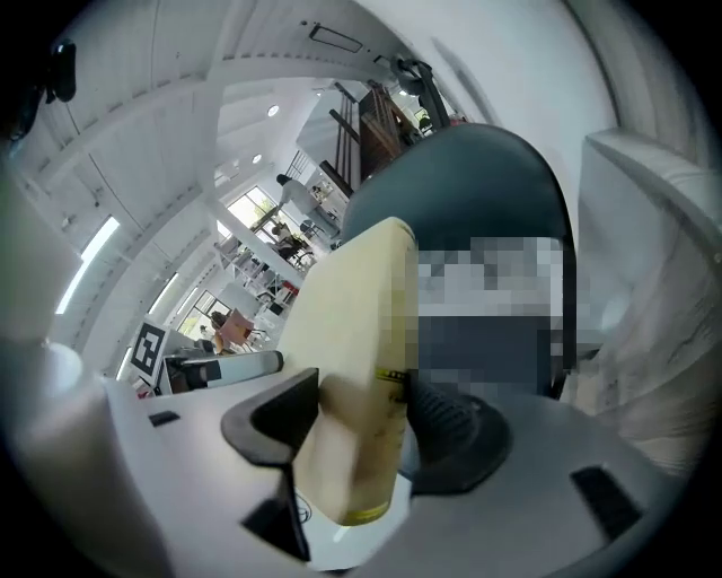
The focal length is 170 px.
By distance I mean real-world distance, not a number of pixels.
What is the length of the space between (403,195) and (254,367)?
0.992 feet

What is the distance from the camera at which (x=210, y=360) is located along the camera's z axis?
4.52 inches

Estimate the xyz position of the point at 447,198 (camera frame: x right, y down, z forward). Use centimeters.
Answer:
(12.2, -12.5, 21.0)

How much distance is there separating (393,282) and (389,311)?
1.8cm

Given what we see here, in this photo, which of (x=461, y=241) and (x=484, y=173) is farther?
(x=461, y=241)

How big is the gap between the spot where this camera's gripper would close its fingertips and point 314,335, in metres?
0.039

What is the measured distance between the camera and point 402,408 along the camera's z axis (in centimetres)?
8.1

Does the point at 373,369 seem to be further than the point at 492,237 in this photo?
No

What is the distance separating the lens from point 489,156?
0.148m

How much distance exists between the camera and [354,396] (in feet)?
0.278

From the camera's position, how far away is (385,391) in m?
0.083

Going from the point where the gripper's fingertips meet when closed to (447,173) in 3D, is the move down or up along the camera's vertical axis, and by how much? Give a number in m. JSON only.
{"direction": "up", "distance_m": 0.209}

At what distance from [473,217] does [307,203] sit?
315.4 cm

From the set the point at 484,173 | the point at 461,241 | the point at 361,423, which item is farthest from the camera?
the point at 461,241

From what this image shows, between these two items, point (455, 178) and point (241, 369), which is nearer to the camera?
point (241, 369)

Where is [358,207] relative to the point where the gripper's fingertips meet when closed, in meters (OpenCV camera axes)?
(0.001, -0.215, 0.221)

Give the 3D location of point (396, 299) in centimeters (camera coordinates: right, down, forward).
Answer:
(2.2, 0.8, 10.3)

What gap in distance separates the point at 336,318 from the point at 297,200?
3236 mm

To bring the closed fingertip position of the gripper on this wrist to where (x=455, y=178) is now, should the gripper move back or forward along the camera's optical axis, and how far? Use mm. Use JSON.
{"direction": "forward", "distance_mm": 84}

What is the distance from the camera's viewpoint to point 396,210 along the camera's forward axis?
0.274m

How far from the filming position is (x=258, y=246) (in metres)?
2.952

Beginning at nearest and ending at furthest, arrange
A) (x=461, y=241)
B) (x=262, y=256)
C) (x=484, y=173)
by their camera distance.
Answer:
(x=484, y=173) → (x=461, y=241) → (x=262, y=256)

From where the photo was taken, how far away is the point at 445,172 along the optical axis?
0.641ft

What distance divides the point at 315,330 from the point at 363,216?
26.7 cm

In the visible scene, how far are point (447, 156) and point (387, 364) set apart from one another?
259 mm

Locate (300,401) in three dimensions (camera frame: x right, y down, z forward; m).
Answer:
(-0.033, 0.062, 0.079)

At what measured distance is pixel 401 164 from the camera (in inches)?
9.29
